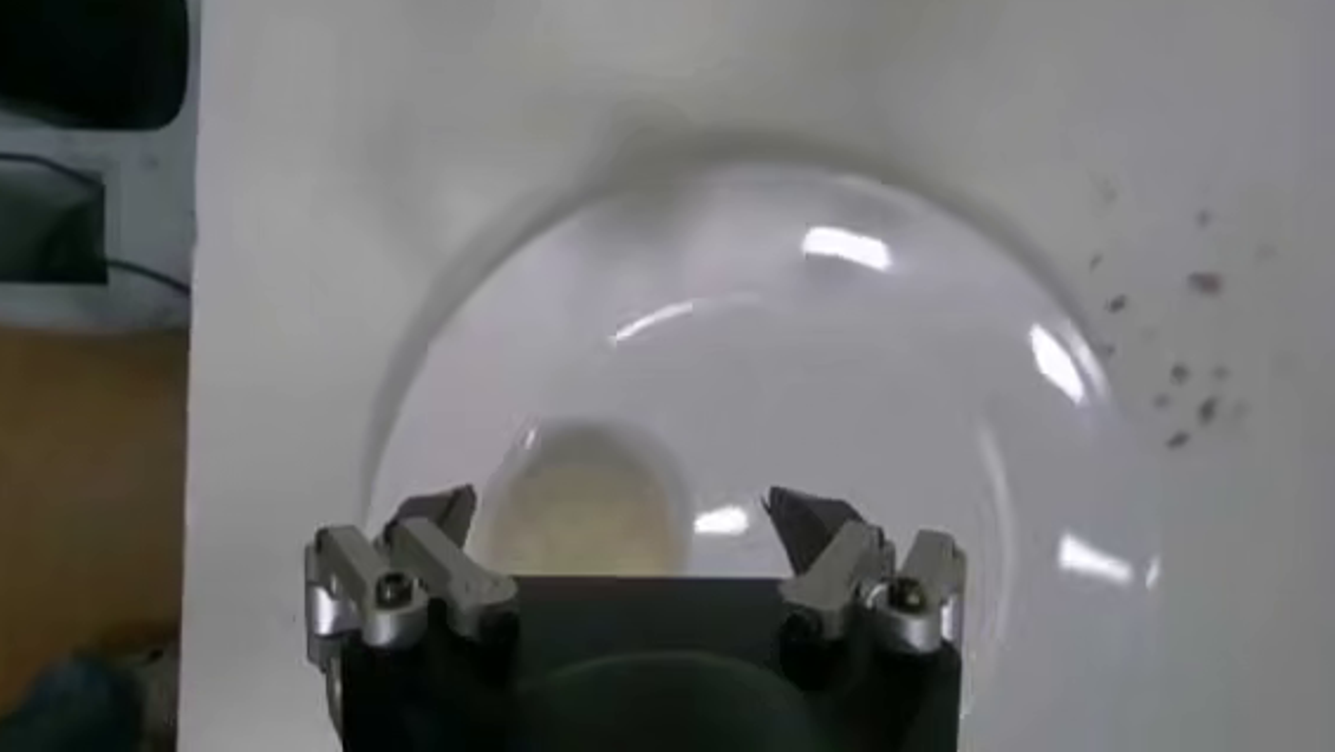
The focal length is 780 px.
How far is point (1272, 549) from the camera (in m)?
0.321
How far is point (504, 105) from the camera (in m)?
0.324
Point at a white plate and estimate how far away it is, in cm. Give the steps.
Location: (754, 313)
Endpoints: (467, 292), (1156, 555)
Apparent size = √((1156 − 467)² + (555 − 292)²) = 737 px
True size ≈ 30.5 cm
Depth = focal length × true size ÷ apparent size = 780 × 30.5 ÷ 737 = 32.3 cm
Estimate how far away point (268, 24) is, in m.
0.327
